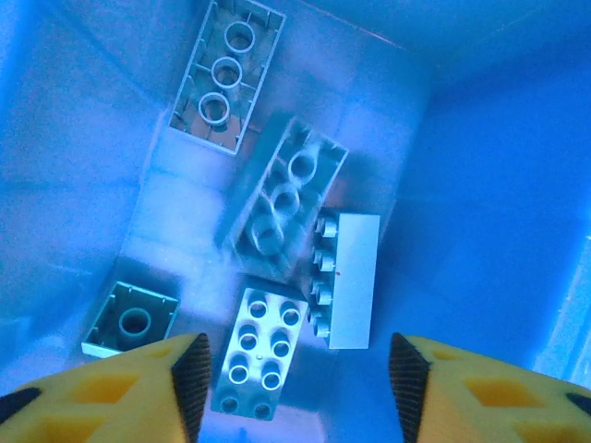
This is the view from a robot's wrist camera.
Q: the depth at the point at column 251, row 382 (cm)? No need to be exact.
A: Estimated at 17 cm.
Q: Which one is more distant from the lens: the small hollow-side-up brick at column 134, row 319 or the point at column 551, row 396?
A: It's the small hollow-side-up brick at column 134, row 319.
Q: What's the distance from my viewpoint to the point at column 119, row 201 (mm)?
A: Its depth is about 150 mm.
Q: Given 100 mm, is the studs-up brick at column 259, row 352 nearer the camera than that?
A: Nope.
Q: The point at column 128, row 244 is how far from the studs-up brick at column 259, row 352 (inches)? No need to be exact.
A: ~3 in
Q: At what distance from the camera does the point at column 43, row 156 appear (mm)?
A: Roughly 86 mm.
